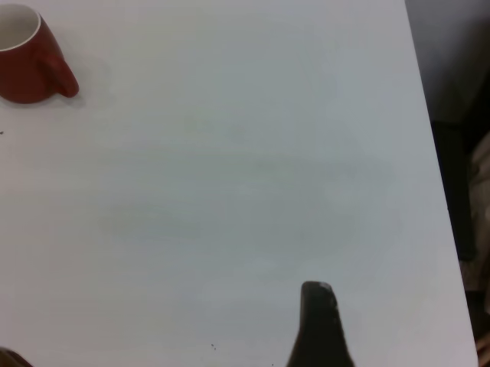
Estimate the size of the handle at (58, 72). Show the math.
Real span ≈ 5.9 cm
Edge pixels: (47, 53), (72, 96)
Apparent span = sqrt((72 - 47)^2 + (96 - 53)^2) = 50 px
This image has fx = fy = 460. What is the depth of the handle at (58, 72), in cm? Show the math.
Distance = focal length * real span / apparent span = 460 * 5.9 / 50 = 54.3 cm
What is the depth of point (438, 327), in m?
0.459
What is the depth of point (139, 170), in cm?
53.3
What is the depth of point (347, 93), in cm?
60.1
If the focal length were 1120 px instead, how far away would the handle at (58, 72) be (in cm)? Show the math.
Distance = focal length * real span / apparent span = 1120 * 5.9 / 50 = 132.2 cm
